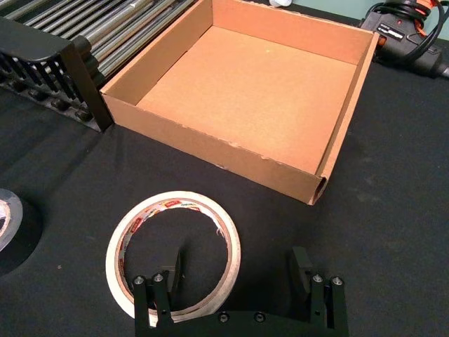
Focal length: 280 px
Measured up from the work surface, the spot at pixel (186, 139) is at 2 cm.
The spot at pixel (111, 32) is 7 cm above the work surface.
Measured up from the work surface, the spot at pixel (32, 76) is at 3 cm.
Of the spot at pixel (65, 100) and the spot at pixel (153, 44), the spot at pixel (153, 44) is higher.
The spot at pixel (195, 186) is 0 cm above the work surface.
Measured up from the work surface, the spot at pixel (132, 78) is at 3 cm.
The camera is 20 cm above the work surface.
